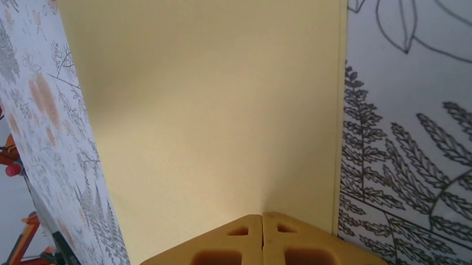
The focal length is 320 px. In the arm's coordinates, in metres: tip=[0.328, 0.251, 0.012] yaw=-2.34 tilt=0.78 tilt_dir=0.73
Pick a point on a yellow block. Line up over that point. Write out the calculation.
Yellow block: at (204, 24)
Where the gripper would land: (267, 227)
Gap right in the image ≈ -0.020 m
Gap up in the image ≈ 0.056 m
Image right, in the arm's axes = (cos(yaw), sin(yaw)) = (cos(-2.34), sin(-2.34)) = (-0.696, -0.718)
Image up, in the arm's axes = (-sin(yaw), cos(yaw)) = (0.718, -0.696)
Move = gap right × image right + gap up × image up = -0.020 × (-0.696, -0.718) + 0.056 × (0.718, -0.696) = (0.054, -0.025) m
New position = tip + move = (0.328, 0.251) + (0.054, -0.025) = (0.382, 0.226) m
Length of the move = √(0.054² + (-0.025)²) = 0.060 m
Lined up before moving (within 0.02 m)? 0.060 ≥ 0.02, so no
